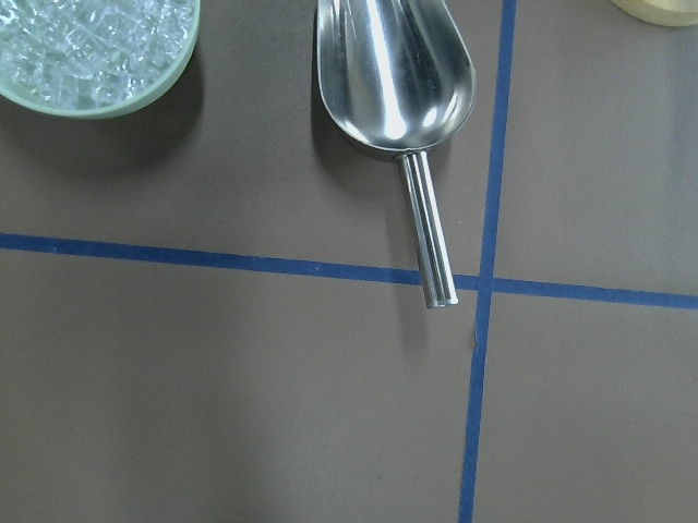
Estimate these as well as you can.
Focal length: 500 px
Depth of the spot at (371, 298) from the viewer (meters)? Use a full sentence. From the viewpoint of this photo, the spot at (371, 298) is 0.345 m away.
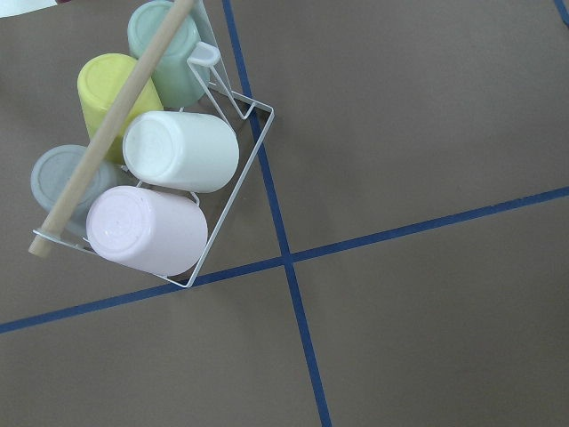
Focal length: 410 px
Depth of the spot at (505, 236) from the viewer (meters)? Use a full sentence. From the viewpoint of this photo, the spot at (505, 236) is 0.450 m away.
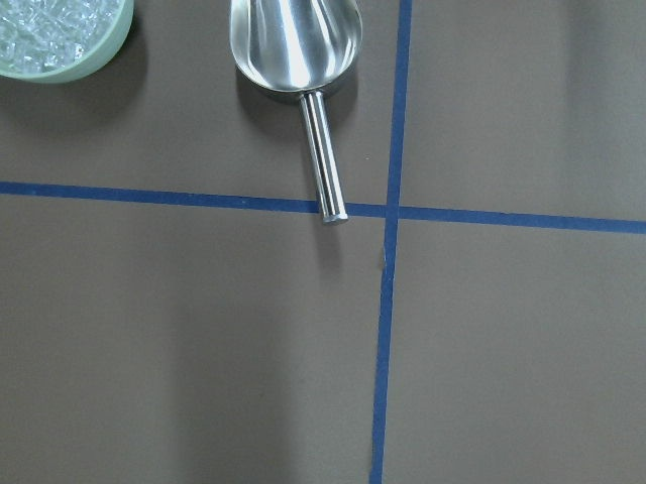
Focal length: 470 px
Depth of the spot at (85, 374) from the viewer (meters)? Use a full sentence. From the viewpoint of this photo, the spot at (85, 374) is 0.367 m away.
